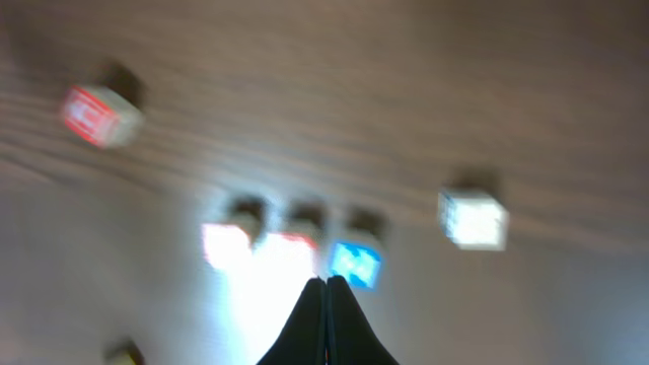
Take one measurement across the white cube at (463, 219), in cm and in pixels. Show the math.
Real size ~ 5.1 cm
Edges: (439, 218), (507, 221)
Size in pixels = sqrt((507 - 439)**2 + (221 - 218)**2) = 68 px
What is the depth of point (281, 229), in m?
0.245
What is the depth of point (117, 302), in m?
0.294
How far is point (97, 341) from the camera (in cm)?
30.6
